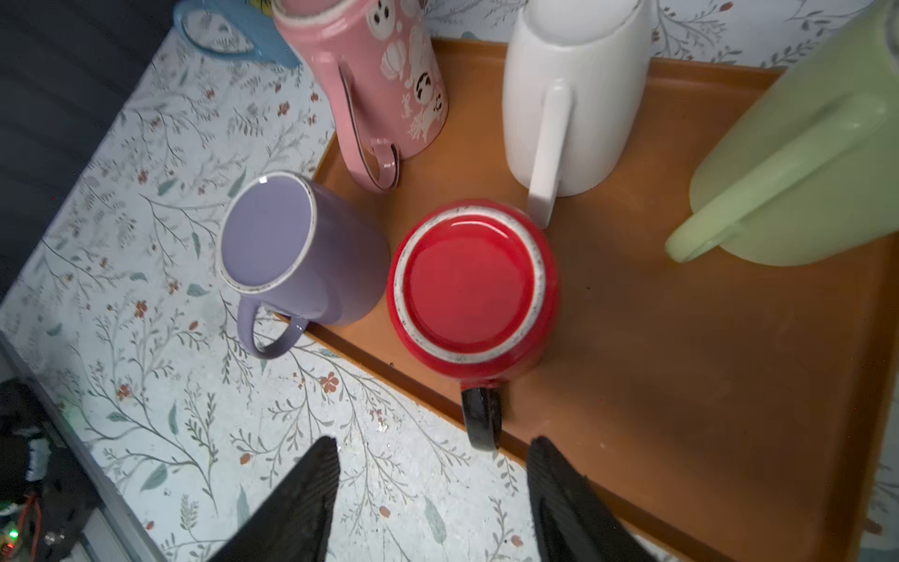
**Picture-wise, does getting the green mug at [794, 188] to the orange tray at [707, 389] require moving it down or up?**
down

**Horizontal position check: is the white mug at [576, 75] right or left of the blue mug at [260, 38] in the image?**
right

**In relation to the blue mug at [260, 38], is the orange tray at [707, 389] right or left in the image?**
right

**To get to the green mug at [794, 188] in this view, which way must the blue mug at [260, 38] slide, left or right?**
right

**Is the white mug at [576, 75] farther from or closer to the camera than the blue mug at [260, 38]? State which.**
closer

**To get to the orange tray at [707, 389], which way along the depth axis does the blue mug at [260, 38] move, closer to the camera or farther from it?**
closer

